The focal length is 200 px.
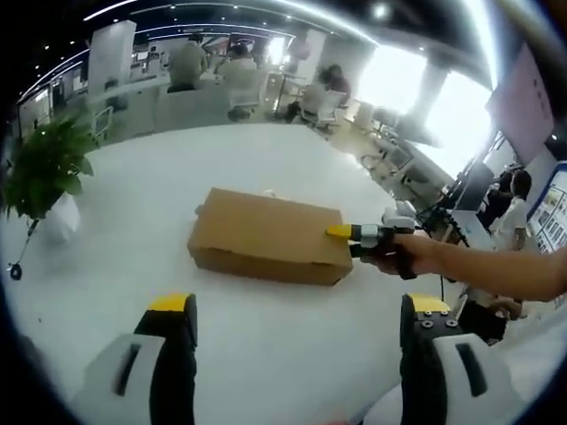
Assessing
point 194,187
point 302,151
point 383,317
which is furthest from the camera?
point 302,151

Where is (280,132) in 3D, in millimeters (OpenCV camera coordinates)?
(-18, -414, 954)

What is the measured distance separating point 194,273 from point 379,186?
0.754m

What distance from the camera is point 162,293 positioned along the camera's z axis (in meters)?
0.308

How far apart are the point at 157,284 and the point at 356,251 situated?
0.418m

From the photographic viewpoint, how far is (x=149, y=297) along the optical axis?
0.959ft

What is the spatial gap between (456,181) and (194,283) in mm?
1837

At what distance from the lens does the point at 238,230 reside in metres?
0.347

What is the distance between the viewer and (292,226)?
0.379 metres

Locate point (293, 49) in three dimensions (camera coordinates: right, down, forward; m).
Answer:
(0.139, -3.146, 2.794)

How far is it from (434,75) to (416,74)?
473 mm

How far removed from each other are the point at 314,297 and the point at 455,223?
61.4cm

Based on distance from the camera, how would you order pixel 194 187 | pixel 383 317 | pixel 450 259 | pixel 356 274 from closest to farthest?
1. pixel 450 259
2. pixel 383 317
3. pixel 356 274
4. pixel 194 187

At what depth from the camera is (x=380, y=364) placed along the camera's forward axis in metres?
0.269

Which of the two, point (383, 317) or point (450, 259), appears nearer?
point (450, 259)

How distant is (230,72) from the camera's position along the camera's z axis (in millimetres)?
1874

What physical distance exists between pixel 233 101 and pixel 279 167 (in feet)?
6.654

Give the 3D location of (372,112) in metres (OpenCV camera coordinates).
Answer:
(2.129, -2.421, 3.930)

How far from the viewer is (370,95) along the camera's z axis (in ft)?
12.796

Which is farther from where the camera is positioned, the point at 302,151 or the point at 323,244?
the point at 302,151

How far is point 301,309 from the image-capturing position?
0.349 metres

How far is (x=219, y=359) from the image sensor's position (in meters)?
0.250

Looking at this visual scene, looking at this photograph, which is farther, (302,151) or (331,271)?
(302,151)
